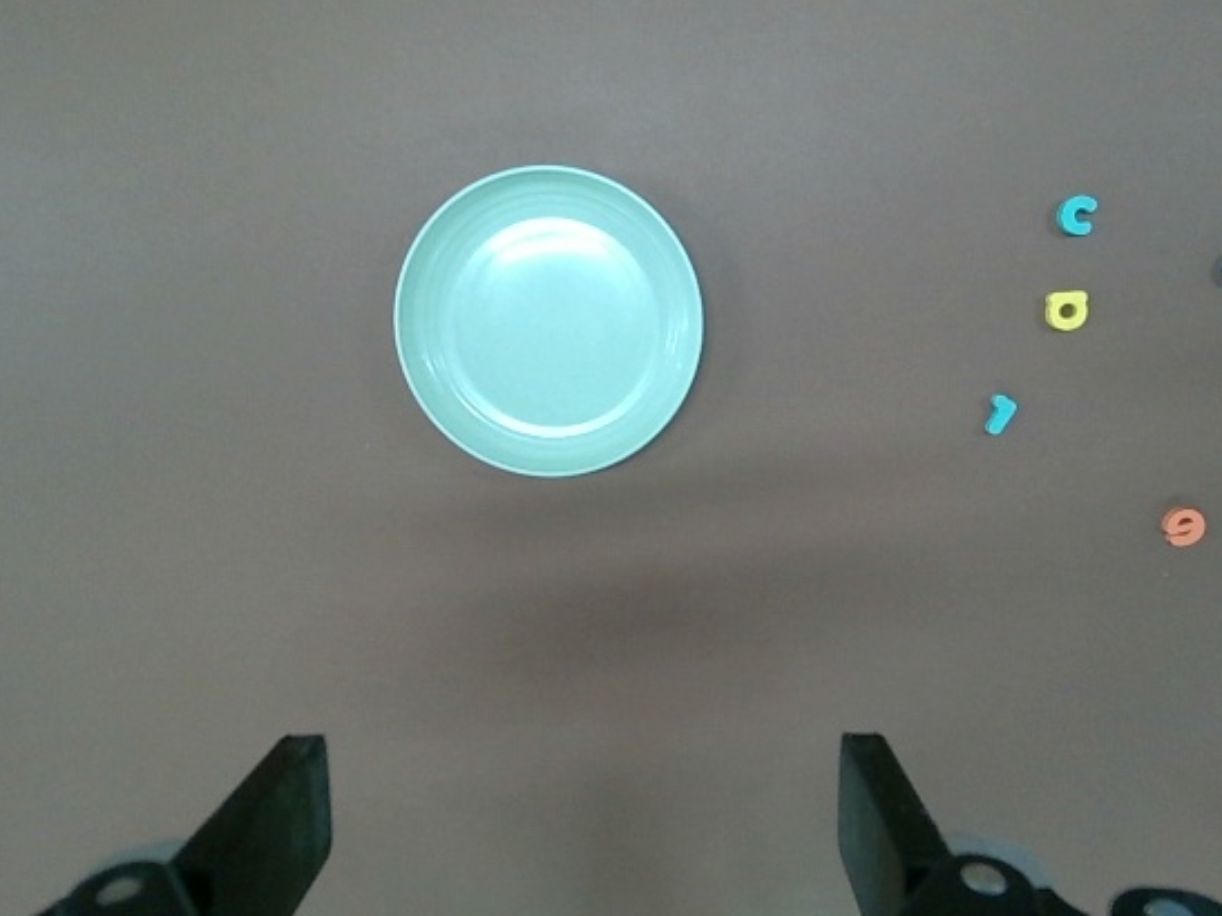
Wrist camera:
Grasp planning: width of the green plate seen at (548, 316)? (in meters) Around 0.197 m
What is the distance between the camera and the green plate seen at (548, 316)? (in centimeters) Around 56.8 cm
